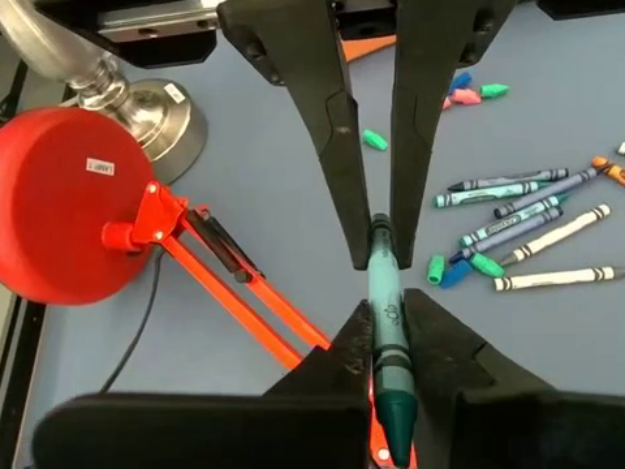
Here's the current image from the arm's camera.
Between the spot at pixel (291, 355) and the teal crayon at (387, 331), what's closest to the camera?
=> the teal crayon at (387, 331)
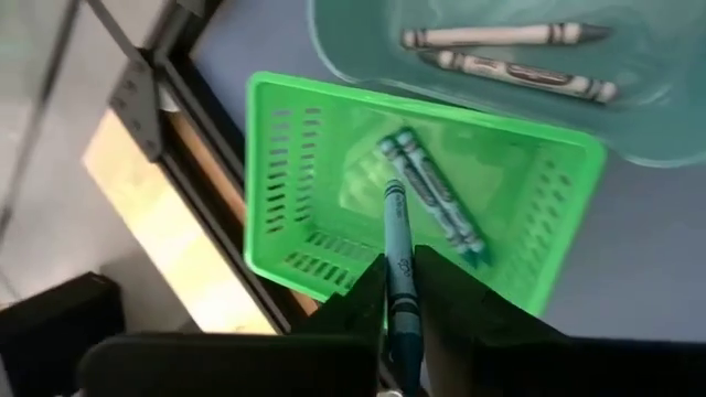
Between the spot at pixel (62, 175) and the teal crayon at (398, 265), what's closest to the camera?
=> the teal crayon at (398, 265)
